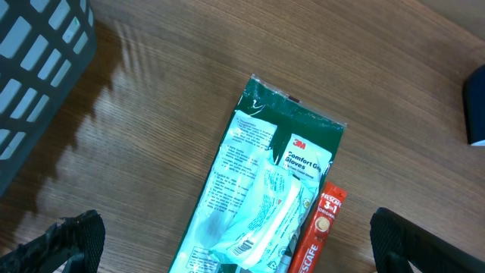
Where does the red Nescafe stick located at (332,197) sit, left or right, with respect to the gripper? Return JSON.

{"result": "right"}

Sideways move to line up with the printed barcode located at (246,246), please. [mm] No need to be exact. Return JSON. Positive means left.

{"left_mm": -4}

Is the printed barcode located at (246,246) higher or lower than the gripper's aim point in the wrist camera, and by what distance, in mm? No need to be exact. Return JSON. Use signs: + is down.

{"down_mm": 130}

